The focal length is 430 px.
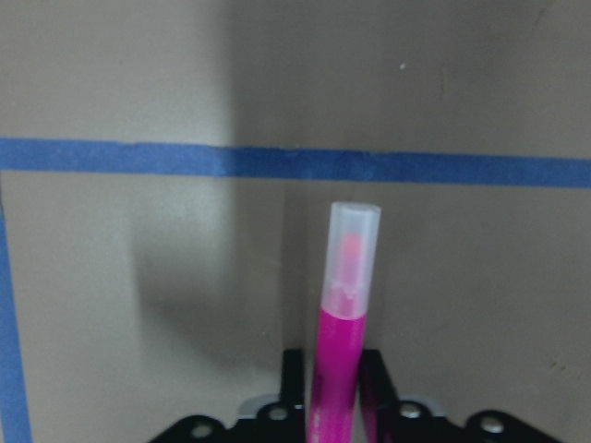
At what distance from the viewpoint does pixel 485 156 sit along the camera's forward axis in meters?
0.144

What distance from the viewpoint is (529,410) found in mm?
170

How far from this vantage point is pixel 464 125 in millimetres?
141

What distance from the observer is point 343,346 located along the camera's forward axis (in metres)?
0.143

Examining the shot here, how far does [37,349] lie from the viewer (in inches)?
5.89

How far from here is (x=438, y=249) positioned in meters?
0.151

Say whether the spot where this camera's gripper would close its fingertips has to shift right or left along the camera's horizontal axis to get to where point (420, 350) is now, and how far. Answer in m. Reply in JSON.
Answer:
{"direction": "right", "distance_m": 0.033}

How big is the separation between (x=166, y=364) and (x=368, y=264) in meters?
0.081

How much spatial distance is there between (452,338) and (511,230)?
45 millimetres

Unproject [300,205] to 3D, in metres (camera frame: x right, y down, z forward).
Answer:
(0.001, -0.006, 0.144)

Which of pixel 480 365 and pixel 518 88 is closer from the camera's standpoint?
pixel 518 88

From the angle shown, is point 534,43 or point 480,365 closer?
point 534,43

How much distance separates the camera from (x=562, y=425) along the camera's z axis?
0.173 metres

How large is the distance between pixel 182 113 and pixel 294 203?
0.149 feet

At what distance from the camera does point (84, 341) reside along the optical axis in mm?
150

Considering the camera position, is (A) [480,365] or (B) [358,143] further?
(A) [480,365]

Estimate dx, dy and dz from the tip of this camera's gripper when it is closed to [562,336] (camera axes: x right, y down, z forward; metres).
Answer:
(0.088, -0.014, 0.002)

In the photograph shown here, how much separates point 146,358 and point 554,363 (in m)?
0.154

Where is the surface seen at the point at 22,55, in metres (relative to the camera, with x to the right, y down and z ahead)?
(-0.082, -0.050, 0.127)

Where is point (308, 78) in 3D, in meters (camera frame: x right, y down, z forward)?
(0.003, -0.045, 0.134)

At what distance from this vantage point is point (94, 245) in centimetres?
14.2

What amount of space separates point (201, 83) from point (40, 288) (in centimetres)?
8.8

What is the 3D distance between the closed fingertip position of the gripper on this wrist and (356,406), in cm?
1.5

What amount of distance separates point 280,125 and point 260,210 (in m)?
0.029
